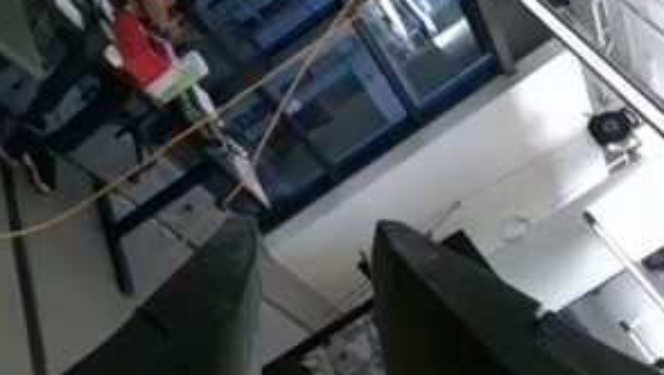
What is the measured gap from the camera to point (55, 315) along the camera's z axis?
267.4cm

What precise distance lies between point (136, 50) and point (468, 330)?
102.96 inches

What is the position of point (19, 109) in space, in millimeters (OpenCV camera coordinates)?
(-1470, -363, 3292)

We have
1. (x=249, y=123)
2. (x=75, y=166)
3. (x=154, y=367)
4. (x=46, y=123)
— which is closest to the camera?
(x=154, y=367)

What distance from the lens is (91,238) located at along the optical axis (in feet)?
10.901

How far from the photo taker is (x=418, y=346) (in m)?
0.088

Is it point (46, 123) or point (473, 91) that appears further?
point (473, 91)

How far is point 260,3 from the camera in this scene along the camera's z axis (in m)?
3.800

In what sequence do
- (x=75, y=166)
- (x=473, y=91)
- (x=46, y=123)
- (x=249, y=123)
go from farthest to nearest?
(x=473, y=91)
(x=249, y=123)
(x=75, y=166)
(x=46, y=123)

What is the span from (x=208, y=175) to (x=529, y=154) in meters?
2.582

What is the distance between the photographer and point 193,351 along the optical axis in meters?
0.067

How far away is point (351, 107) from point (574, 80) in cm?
149.6

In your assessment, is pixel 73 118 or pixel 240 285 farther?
pixel 73 118

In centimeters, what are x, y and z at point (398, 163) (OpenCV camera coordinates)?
(43.1, -16.7, 494.5)

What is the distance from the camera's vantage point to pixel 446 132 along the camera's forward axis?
492.3 cm

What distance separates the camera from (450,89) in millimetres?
4893

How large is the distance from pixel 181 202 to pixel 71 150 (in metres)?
1.023

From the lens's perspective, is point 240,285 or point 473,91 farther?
point 473,91

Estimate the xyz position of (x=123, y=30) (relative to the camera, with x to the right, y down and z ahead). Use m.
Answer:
(-0.753, -0.565, 2.543)

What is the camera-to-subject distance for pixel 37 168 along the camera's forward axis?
3.124 metres

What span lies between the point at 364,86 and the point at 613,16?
1.511 metres

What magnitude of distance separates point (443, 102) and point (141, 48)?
9.116 ft

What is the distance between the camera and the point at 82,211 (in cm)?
339.7
